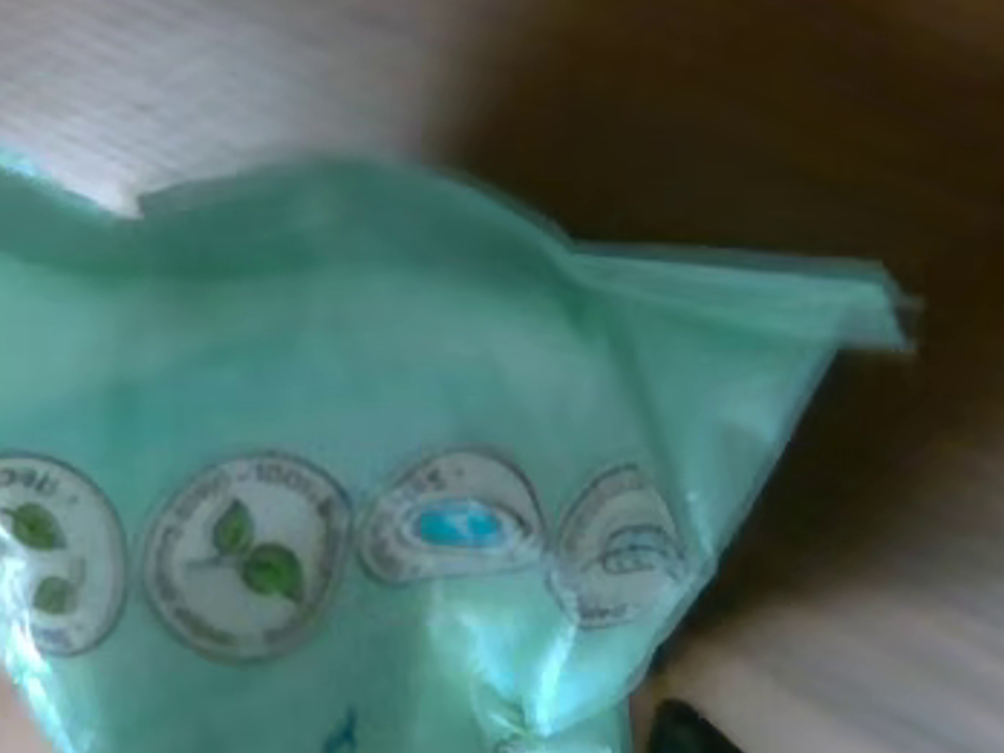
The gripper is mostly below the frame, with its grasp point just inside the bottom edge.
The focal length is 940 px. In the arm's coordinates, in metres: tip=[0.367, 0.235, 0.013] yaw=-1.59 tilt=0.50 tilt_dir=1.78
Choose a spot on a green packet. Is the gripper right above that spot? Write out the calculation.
Green packet: at (338, 408)
Where the gripper would land: (499, 613)
Offset right in the image ≈ -0.002 m
Offset up in the image ≈ 0.044 m
Image right, in the arm's axes = (cos(yaw), sin(yaw)) = (cos(-1.59), sin(-1.59)) = (-0.019, -1.000)
Image up, in the arm's axes = (-sin(yaw), cos(yaw)) = (1.000, -0.019)
Move = offset right × image right + offset up × image up = -0.002 × (-0.019, -1.000) + 0.044 × (1.000, -0.019) = (0.044, 0.001) m
Goal = tip + move = (0.367, 0.235) + (0.044, 0.001) = (0.411, 0.236) m
Distance to move = √(0.044² + 0.001²) = 0.044 m
Lined up (within 0.02 m)? 0.044 ≥ 0.02, so no
